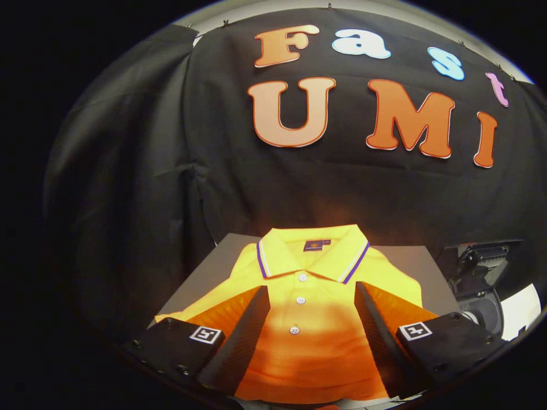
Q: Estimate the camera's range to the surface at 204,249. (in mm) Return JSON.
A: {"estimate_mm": 905}
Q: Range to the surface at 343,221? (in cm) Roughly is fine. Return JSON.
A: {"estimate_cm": 73}
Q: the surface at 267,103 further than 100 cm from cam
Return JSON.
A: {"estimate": false}
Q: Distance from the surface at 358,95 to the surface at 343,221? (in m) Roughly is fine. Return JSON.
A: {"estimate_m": 0.59}
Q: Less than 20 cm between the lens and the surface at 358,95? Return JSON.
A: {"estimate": false}
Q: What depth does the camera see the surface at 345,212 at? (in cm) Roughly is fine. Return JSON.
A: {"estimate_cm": 71}
